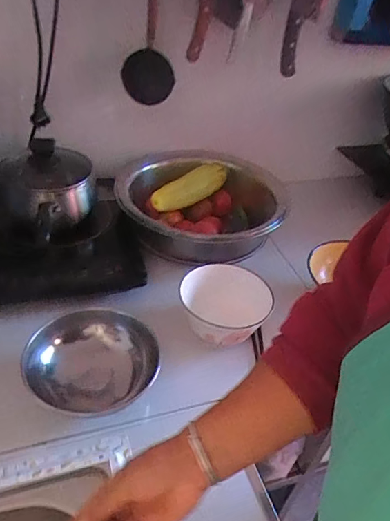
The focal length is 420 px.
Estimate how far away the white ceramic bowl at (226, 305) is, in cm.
71.4
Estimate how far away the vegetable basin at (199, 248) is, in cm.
90.9
